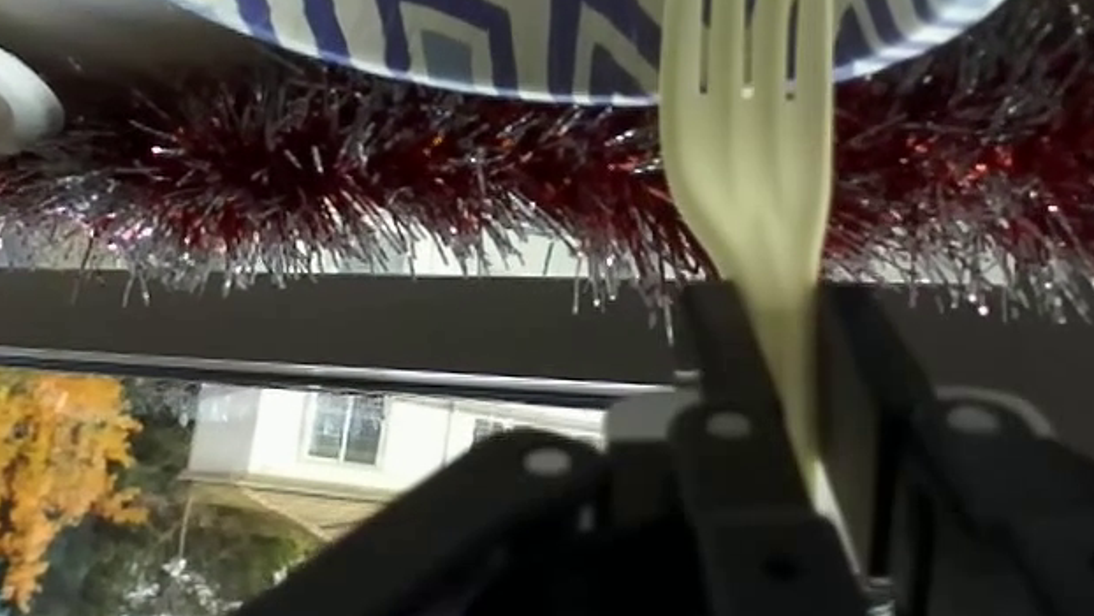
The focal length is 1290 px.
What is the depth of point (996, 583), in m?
0.104
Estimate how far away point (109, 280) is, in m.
0.659
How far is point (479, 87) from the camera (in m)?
0.249
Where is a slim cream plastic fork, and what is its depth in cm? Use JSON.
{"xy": [743, 102], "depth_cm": 17.3}
